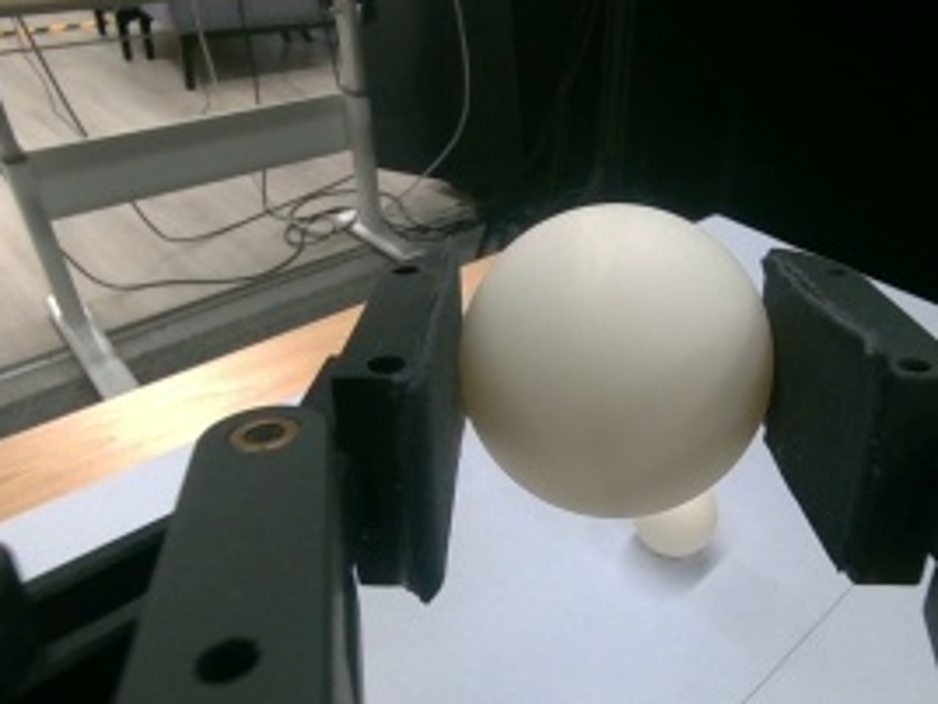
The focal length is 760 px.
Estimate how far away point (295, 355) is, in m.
0.533
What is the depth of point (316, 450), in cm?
7.5
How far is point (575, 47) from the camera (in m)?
1.650
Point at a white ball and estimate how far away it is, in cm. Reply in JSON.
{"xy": [617, 366], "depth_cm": 10.0}
